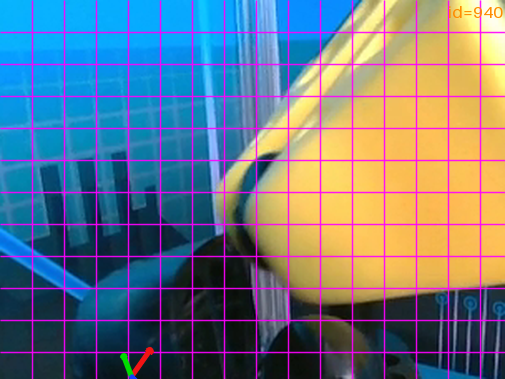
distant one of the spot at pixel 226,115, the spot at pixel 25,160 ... spot at pixel 226,115
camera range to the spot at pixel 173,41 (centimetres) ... 77.0
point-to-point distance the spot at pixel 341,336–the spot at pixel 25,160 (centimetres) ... 61.1
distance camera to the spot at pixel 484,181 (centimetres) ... 6.3
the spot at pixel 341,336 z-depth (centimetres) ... 6.3
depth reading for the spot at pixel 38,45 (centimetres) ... 63.8
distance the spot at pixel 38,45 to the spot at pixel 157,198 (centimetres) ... 21.0
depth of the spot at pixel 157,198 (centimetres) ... 76.4
